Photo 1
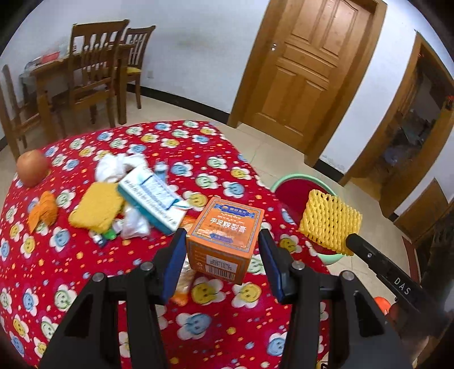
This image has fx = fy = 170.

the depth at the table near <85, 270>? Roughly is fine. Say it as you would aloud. Fourteen centimetres
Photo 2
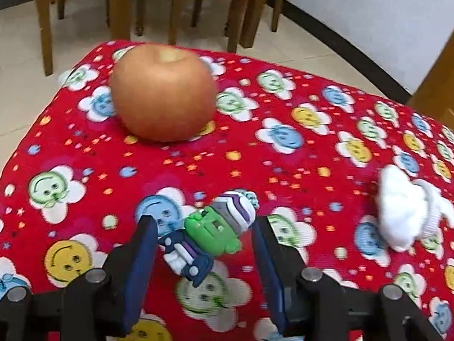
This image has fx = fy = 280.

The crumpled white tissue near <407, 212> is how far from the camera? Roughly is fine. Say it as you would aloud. Fifteen centimetres
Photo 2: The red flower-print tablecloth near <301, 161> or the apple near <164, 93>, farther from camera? The red flower-print tablecloth
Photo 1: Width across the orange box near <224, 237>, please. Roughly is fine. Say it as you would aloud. Four centimetres
